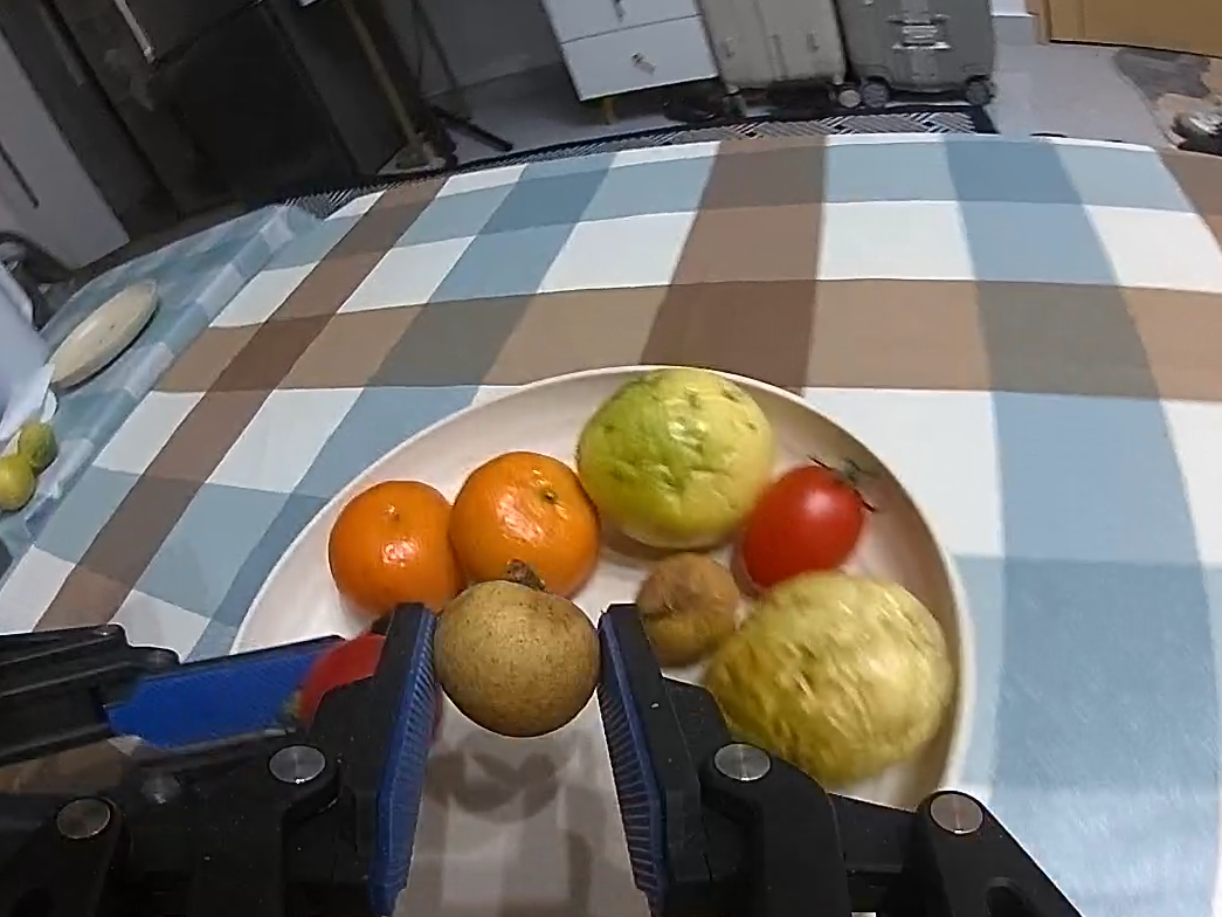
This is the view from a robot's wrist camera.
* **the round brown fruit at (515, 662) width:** 0.029 meters
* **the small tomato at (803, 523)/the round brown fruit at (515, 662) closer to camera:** the round brown fruit
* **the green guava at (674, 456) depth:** 0.178 meters
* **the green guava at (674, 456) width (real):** 0.049 meters
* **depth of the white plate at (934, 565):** 0.144 meters
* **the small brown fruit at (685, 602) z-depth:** 0.165 meters
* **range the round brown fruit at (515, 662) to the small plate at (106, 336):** 0.877 meters
